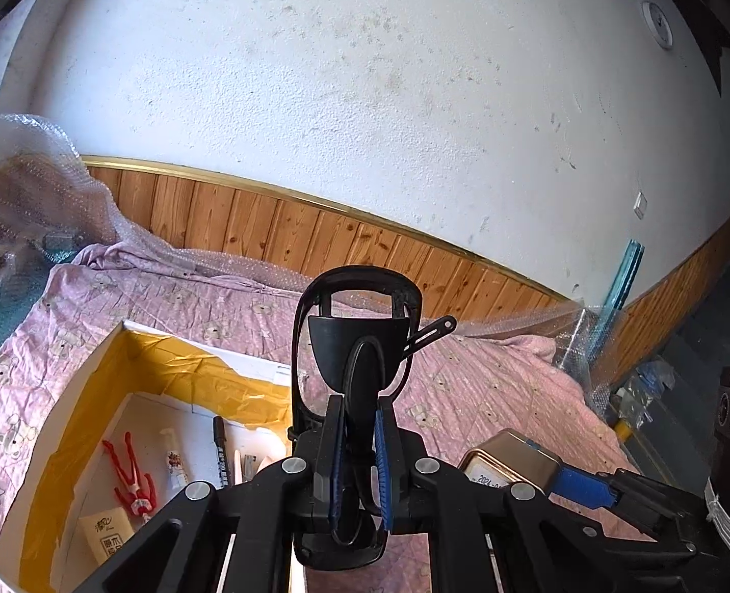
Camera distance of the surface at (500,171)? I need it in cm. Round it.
The depth is 69 centimeters.
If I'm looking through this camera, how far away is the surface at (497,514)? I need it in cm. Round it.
About 6 centimeters from the camera.
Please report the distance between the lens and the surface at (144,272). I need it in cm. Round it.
Approximately 55 centimeters.
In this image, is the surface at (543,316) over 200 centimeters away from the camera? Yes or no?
no
